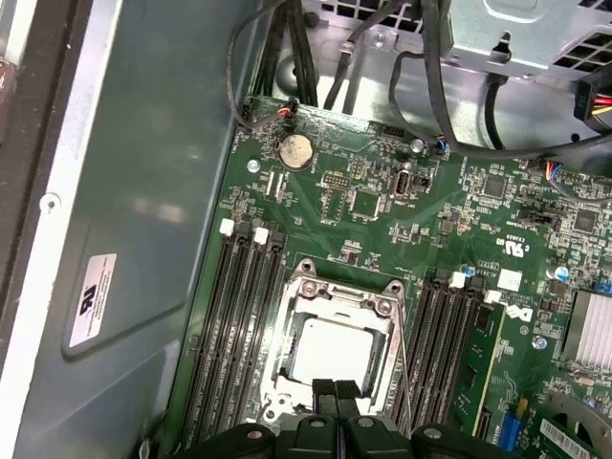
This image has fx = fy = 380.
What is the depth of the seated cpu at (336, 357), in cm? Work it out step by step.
Actual span ≈ 4.4 cm
Opposite edges: (297, 347), (368, 365)
Span in pixels = √((368 - 297)² + (365 - 347)²) = 73 px
Distance = focal length × actual span / span in pixels = 380 × 4.4 / 73 = 22.9 cm
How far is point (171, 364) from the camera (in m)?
0.233
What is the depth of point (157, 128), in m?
0.141
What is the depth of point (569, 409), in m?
0.189
